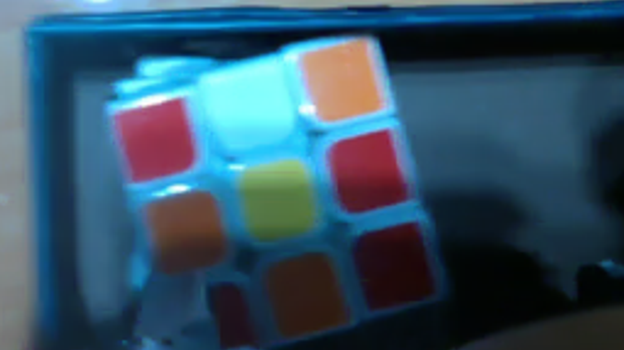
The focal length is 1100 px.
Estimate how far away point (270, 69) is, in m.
0.22
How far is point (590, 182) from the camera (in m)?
0.28
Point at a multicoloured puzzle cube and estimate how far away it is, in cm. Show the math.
Pixel: (260, 138)
Endpoints: (235, 61), (314, 334)
Size in the image = sqrt((314 - 235)^2 + (334 - 61)^2) = 284 px
Actual size: about 5.6 cm
Distance = focal length * actual size / size in the image = 1100 * 5.6 / 284 = 21.7 cm
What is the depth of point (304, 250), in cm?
21.7
